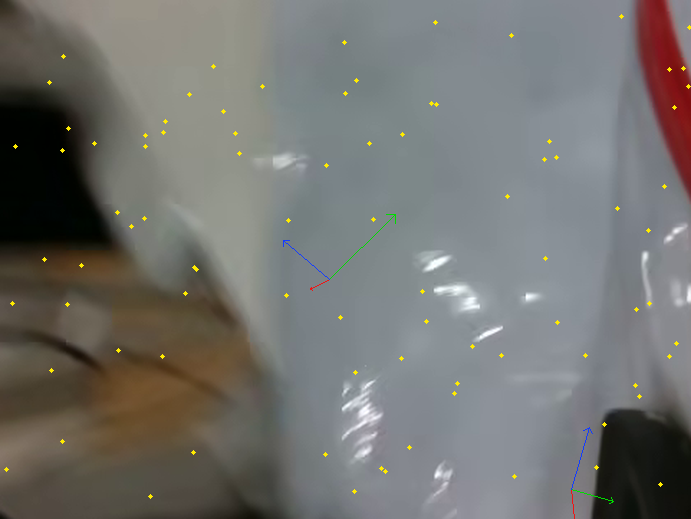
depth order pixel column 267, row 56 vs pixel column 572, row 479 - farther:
Pixel column 267, row 56
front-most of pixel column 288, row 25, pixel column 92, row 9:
Pixel column 288, row 25
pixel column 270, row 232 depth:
30.0 cm
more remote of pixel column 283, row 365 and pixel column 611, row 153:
Pixel column 283, row 365
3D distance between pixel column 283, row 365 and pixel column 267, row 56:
10.6 cm
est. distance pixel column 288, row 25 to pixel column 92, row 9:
15.4 cm
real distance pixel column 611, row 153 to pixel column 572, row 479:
8.1 cm
